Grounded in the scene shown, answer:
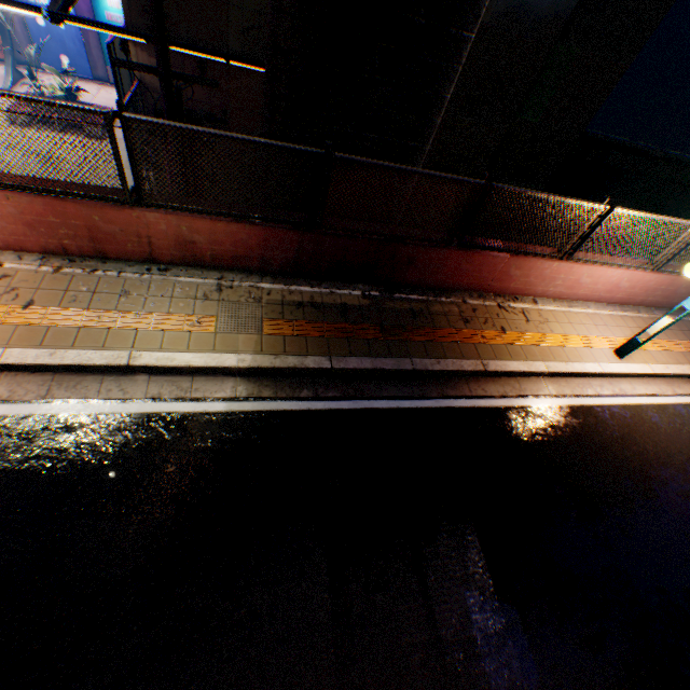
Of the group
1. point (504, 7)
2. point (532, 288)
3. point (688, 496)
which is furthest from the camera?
point (504, 7)

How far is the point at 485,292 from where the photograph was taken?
739 cm

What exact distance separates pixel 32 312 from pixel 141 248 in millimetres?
1658

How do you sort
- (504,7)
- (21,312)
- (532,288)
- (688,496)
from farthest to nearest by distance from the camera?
(504,7), (532,288), (688,496), (21,312)

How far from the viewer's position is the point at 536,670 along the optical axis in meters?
3.75

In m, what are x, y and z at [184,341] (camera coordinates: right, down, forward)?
(-2.30, -0.05, 4.95)

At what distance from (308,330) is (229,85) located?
41.3 feet

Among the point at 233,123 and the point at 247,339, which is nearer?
the point at 247,339

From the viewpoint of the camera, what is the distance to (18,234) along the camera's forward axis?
494cm

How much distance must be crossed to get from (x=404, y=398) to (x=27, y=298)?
18.4 ft

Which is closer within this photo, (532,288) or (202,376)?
(202,376)

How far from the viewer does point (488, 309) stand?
7.13 meters

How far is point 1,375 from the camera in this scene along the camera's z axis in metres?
4.26

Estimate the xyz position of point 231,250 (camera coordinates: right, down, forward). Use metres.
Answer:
(-1.86, -1.55, 5.66)

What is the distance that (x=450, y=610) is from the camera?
3.90 meters

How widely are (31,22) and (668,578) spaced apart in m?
33.5

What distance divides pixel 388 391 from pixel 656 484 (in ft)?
15.4

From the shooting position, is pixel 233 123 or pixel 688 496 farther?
pixel 233 123

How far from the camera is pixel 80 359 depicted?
14.5 feet

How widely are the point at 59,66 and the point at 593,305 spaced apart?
30493 mm

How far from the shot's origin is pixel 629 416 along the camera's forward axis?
6.51 m

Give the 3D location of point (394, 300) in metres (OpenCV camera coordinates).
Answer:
(0.94, -0.86, 6.60)

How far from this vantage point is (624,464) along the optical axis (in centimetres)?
579
